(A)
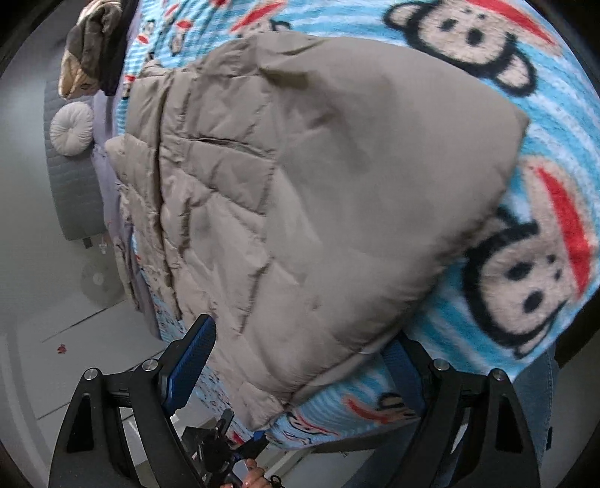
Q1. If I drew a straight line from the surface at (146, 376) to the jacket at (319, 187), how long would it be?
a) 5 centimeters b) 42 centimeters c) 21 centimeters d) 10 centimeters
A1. d

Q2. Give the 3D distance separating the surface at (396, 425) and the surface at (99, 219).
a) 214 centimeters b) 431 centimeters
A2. a

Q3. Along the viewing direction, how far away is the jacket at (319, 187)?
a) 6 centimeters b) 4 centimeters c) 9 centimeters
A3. c

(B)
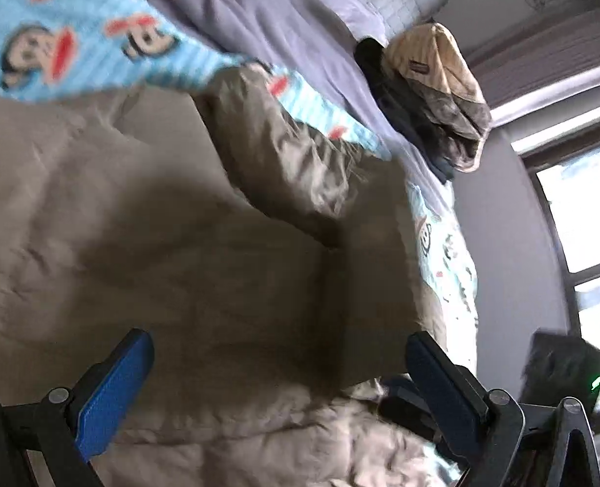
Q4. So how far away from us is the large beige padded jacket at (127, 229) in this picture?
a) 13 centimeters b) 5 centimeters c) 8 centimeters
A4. a

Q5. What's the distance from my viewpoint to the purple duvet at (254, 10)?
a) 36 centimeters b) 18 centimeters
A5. a

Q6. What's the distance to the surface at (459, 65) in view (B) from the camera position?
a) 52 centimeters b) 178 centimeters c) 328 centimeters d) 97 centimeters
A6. a

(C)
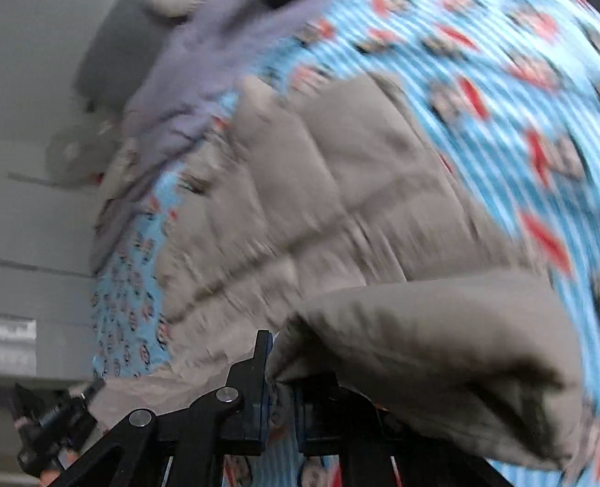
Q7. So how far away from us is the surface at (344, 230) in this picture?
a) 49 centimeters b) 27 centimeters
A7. b

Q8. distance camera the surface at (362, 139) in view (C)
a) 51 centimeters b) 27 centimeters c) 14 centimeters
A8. b

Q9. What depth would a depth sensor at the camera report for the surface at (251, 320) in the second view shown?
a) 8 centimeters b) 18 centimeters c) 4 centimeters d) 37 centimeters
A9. b

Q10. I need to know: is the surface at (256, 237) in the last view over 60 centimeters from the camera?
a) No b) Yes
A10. a

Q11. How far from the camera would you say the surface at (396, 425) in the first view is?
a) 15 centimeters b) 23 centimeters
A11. a

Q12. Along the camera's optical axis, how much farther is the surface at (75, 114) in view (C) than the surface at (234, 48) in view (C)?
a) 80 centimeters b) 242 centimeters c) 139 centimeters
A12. a

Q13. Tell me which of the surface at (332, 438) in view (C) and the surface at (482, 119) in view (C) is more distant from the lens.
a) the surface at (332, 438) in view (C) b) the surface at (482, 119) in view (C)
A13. b

